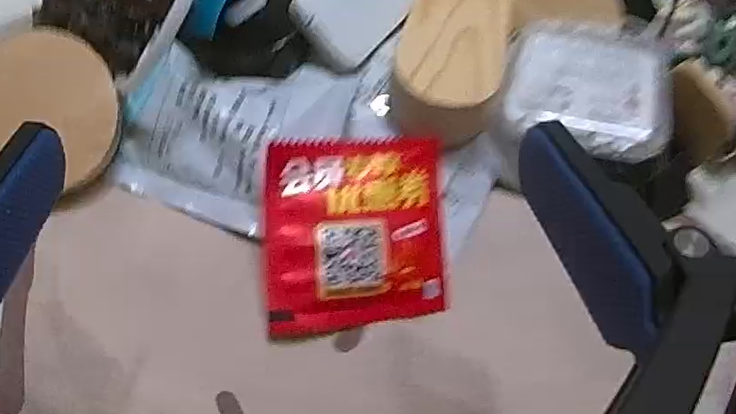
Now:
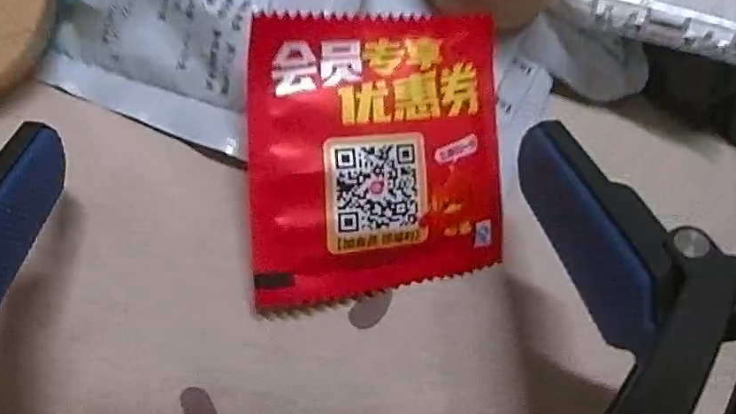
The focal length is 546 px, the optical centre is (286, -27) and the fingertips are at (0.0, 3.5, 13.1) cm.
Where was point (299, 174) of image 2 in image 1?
[299, 246]
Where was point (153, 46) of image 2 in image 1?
[195, 159]
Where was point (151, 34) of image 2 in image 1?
[194, 151]
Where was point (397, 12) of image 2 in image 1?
[368, 138]
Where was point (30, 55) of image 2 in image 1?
[103, 163]
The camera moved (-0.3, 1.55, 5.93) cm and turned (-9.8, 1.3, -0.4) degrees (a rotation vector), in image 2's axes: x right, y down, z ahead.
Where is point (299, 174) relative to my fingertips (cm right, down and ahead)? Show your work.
Same point in image 1: (299, 246)
Lens distortion: too large to triangulate
Estimated depth ≈ 11.1 cm
Right of the camera ≈ 0.3 cm
Down from the camera ≈ 4.3 cm
Offset = (right, down, depth) - fingertips = (0.3, 4.3, 11.1) - (0.0, 3.5, 13.1) = (0.3, 0.8, -2.0) cm
Between the fingers? yes
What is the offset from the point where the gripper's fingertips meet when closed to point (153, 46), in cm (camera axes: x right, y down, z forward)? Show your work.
Same point in image 1: (195, 159)
Lens distortion: too large to triangulate
Estimated depth ≈ 14.2 cm
Right of the camera = (x - centre x) * depth / focal length = (153 - 286) * 14.2 / 546 = -3.5 cm
Down from the camera = (y - centre y) * depth / focal length = (46 - (-27)) * 14.2 / 546 = 1.9 cm
Offset = (right, down, depth) - fingertips = (-3.5, 1.9, 14.2) - (0.0, 3.5, 13.1) = (-3.5, -1.6, 1.1) cm
Between the fingers? no
